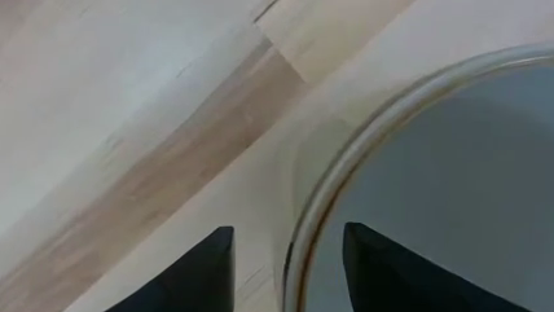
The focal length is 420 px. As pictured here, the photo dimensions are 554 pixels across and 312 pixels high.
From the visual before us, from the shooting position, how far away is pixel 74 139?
0.18 metres

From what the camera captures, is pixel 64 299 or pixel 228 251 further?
pixel 64 299

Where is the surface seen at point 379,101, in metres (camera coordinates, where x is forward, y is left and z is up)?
(0.194, -0.046, 0.024)

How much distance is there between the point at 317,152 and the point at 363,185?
2.5 centimetres

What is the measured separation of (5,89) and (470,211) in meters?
0.21

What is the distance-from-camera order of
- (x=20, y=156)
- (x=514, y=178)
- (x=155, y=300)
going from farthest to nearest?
1. (x=514, y=178)
2. (x=20, y=156)
3. (x=155, y=300)

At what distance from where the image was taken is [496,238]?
19.6 centimetres

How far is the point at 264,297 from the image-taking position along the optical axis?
0.20m

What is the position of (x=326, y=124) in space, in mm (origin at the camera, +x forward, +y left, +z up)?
(191, -22, 14)

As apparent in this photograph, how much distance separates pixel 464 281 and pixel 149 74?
148mm

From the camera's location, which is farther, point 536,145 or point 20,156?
point 536,145

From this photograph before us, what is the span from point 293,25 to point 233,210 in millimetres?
86

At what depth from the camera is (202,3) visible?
0.589 ft

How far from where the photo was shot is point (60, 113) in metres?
0.18

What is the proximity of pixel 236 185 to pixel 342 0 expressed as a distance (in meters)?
0.09

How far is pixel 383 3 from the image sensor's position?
18.9 cm

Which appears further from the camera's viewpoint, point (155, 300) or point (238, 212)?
point (238, 212)

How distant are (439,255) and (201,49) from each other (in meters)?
0.14

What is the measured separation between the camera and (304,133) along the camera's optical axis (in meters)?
0.19

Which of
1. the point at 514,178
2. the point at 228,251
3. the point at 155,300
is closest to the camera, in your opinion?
the point at 155,300

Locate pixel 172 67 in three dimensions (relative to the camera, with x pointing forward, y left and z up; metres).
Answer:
(0.180, 0.045, 0.038)

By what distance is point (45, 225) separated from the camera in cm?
18.0

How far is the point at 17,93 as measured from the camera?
173mm
